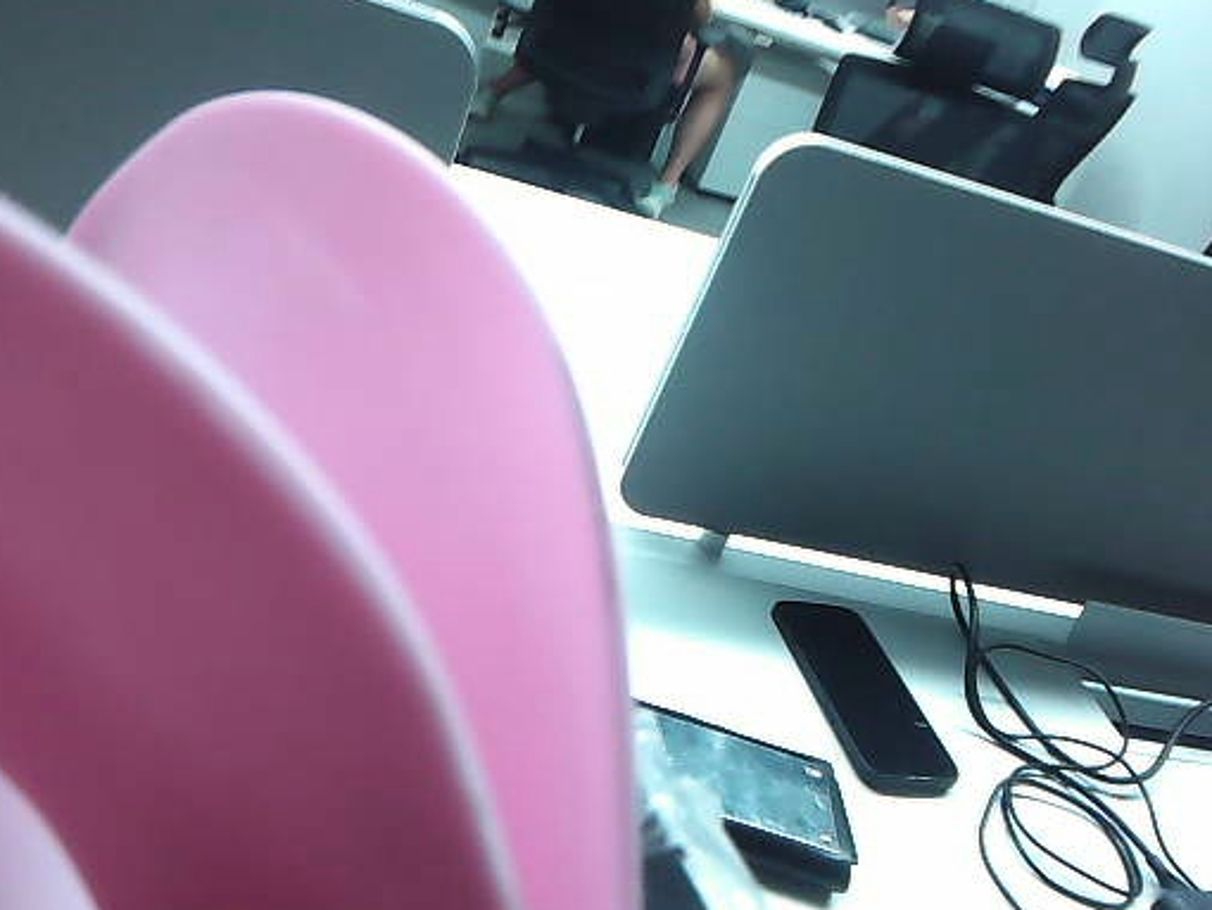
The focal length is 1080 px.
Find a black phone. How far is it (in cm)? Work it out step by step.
Location: (880, 725)
Endpoints: (802, 602), (922, 795)
Size in pixels = sqrt((922 - 802)^2 + (795 - 602)^2) = 227 px
True size: about 16.5 cm
Depth = focal length * true size / size in pixels = 1080 * 16.5 / 227 = 78.5 cm
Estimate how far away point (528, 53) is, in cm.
343.1
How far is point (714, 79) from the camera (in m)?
3.944
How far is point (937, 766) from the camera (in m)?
0.731
